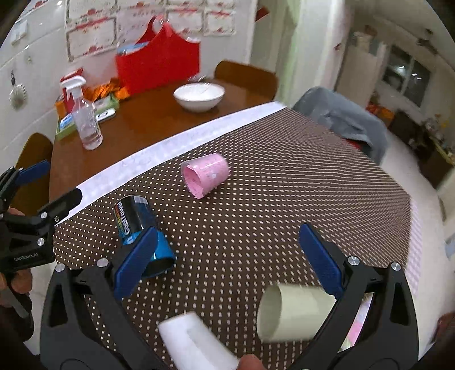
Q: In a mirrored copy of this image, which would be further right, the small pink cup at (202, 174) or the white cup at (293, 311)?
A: The small pink cup
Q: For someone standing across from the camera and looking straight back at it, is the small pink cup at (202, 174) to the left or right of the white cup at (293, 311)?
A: Right
